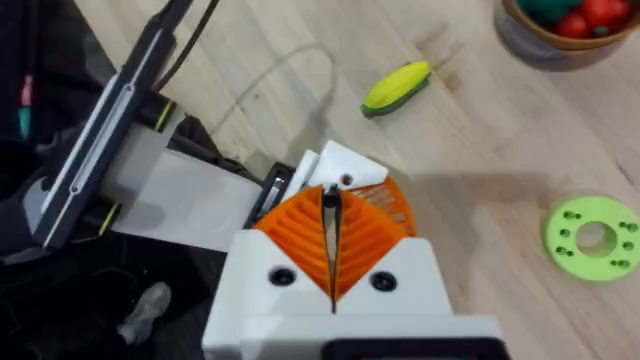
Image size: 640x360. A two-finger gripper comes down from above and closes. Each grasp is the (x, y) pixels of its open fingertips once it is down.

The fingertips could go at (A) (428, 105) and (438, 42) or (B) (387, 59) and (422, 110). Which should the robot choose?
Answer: B

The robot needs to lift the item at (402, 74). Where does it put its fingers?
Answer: [[382, 72], [409, 110]]

